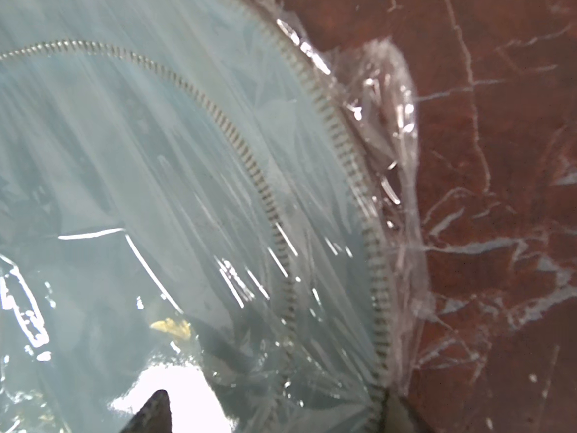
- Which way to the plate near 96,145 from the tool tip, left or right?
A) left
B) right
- A
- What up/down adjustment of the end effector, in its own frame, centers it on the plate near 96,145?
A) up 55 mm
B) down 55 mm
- A
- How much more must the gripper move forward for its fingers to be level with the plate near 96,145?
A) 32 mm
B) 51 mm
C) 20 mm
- B
